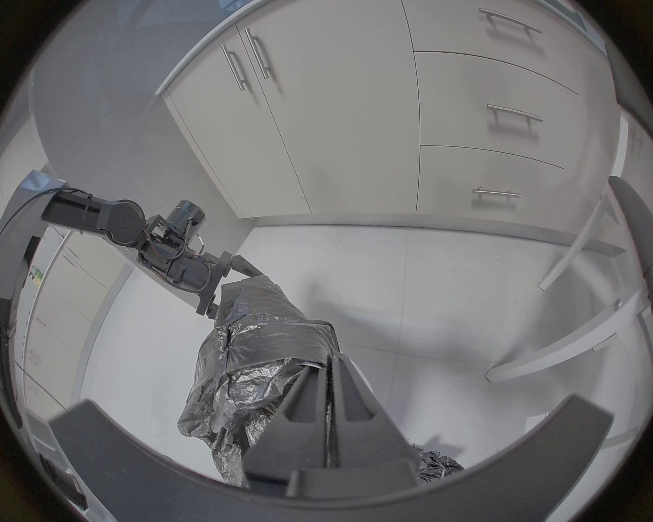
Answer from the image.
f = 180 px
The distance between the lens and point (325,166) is 19.4 inches.
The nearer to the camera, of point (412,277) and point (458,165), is point (458,165).
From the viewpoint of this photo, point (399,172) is 17.3 inches away.
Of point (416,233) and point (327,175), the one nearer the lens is point (327,175).
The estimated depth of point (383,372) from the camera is 15.0 inches.
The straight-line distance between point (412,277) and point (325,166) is 17.0 inches.
